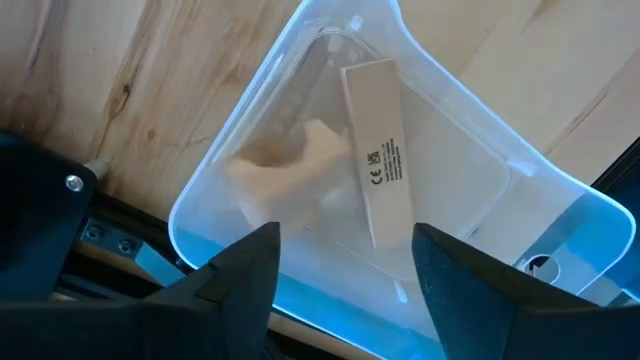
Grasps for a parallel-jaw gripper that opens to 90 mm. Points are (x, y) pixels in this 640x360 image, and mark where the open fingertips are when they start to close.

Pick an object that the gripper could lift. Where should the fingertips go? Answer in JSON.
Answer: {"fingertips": [[548, 157], [568, 211]]}

